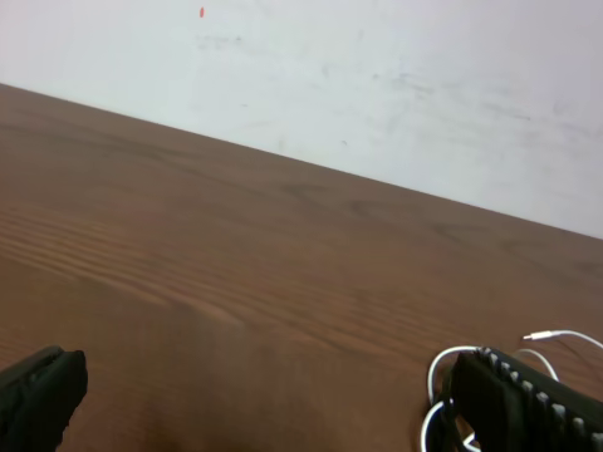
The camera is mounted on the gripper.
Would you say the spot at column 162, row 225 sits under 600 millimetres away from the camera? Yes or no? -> Yes
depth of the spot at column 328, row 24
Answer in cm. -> 51.4 centimetres
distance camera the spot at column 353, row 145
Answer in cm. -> 58.9 centimetres
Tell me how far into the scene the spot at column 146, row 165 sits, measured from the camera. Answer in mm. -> 487 millimetres
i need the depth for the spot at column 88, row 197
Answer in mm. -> 401 millimetres
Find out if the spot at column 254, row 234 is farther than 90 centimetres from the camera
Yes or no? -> No
